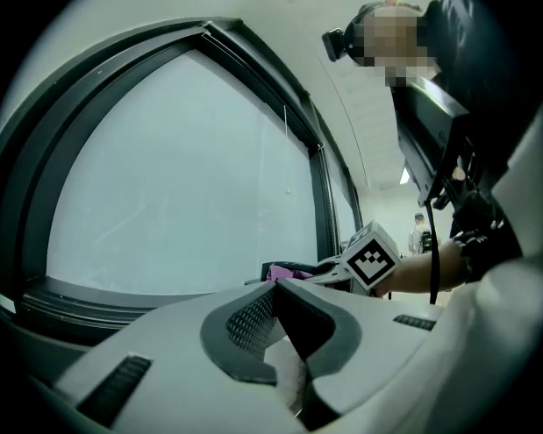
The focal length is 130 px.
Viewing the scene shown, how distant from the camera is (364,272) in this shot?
16.0 cm

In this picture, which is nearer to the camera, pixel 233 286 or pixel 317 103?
pixel 233 286

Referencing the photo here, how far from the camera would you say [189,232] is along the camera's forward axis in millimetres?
213

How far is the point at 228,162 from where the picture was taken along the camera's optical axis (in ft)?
0.998

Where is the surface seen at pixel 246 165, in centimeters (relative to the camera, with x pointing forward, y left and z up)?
(35.1, 6.8, 14.4)

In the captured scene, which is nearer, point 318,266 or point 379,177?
point 318,266

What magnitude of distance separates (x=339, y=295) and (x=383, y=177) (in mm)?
3300

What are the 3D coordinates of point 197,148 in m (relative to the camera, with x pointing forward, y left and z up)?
(0.246, 0.159, 0.148)

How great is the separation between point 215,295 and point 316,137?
0.834 m

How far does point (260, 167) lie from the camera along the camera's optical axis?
0.392m

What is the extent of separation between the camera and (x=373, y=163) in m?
1.976

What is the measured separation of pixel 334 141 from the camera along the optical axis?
154.6cm

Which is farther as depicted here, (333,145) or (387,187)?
(387,187)

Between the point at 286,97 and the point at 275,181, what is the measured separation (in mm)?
417

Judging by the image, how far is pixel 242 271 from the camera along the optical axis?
281mm

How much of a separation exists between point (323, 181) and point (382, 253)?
57.4 centimetres

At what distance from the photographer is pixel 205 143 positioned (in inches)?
10.30

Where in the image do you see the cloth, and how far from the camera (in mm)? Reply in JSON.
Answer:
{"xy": [282, 273], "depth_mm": 252}
